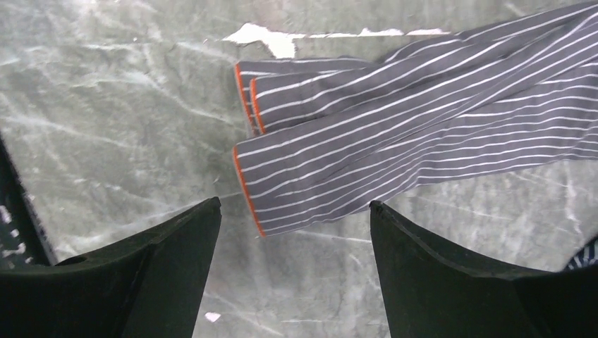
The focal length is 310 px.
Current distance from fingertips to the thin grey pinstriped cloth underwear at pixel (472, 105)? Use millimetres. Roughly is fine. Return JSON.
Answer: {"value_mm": 102}
